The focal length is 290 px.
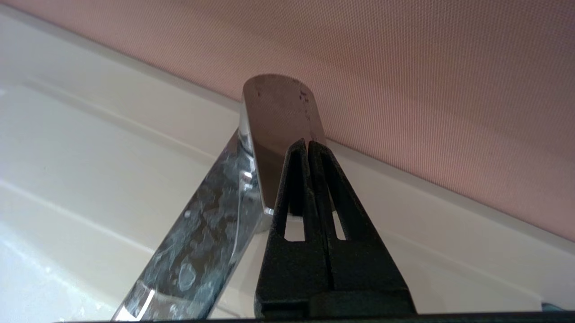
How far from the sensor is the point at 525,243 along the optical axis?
0.749ft

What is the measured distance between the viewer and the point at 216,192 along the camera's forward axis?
0.146 m

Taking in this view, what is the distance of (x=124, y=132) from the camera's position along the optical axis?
11.79 inches

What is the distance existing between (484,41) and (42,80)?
1.342 feet

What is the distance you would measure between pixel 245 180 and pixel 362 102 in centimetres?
10.9

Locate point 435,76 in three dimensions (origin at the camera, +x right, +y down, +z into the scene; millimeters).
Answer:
(89, -53, 177)

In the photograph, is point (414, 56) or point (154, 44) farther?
point (154, 44)

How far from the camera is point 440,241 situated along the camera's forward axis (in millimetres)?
263

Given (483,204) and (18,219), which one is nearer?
(483,204)

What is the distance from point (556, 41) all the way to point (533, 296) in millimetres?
245

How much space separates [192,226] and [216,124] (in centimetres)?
14.5

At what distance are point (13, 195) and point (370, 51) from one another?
12.68 inches

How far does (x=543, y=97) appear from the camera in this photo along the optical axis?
16.3cm

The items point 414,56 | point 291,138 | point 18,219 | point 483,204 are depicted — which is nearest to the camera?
point 291,138

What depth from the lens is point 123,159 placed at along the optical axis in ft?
0.925

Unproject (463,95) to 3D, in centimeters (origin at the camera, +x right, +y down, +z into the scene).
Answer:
(10.8, -4.2, 17.8)

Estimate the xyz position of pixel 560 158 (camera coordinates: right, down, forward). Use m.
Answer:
(0.174, -0.003, 0.184)

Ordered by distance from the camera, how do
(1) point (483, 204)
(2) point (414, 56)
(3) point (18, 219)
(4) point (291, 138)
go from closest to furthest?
1. (4) point (291, 138)
2. (2) point (414, 56)
3. (1) point (483, 204)
4. (3) point (18, 219)

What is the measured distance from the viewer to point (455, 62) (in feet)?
0.548

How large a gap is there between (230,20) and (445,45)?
13.9 cm

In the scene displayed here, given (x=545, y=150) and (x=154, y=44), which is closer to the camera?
(x=545, y=150)

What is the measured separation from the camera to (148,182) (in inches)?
10.74

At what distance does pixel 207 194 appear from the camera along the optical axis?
0.145m
